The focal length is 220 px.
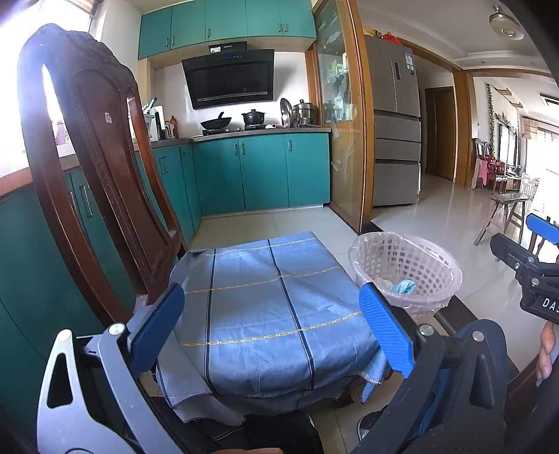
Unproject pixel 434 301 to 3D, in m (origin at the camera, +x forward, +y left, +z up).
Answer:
(0.287, -0.297, -0.139)

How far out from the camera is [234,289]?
466 millimetres

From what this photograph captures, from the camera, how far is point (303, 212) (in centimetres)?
205.5

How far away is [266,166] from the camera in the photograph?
75.74 inches

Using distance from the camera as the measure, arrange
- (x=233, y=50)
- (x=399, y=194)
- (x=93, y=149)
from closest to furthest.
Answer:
(x=93, y=149), (x=233, y=50), (x=399, y=194)

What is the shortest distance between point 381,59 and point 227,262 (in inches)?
89.70

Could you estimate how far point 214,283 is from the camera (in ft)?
1.606

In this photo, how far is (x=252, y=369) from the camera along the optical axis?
277 mm

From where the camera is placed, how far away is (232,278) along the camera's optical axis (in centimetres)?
50.4

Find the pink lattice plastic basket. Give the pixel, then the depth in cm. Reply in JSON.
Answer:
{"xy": [404, 269], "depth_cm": 50.7}

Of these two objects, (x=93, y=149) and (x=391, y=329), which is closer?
(x=391, y=329)

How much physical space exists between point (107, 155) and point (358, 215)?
1.623 metres

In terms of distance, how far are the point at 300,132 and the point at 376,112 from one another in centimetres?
78.2

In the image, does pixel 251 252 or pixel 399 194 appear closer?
pixel 251 252

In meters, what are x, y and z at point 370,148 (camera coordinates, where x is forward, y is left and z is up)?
(1.420, -0.752, 0.575)

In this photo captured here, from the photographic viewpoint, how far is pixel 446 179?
3.444 meters

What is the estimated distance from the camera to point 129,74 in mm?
362

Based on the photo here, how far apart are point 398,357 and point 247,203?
2.013 meters
